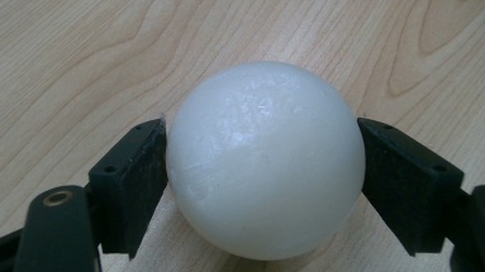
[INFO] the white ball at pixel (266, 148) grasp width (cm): 5.6
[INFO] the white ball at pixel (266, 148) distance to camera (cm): 7.0
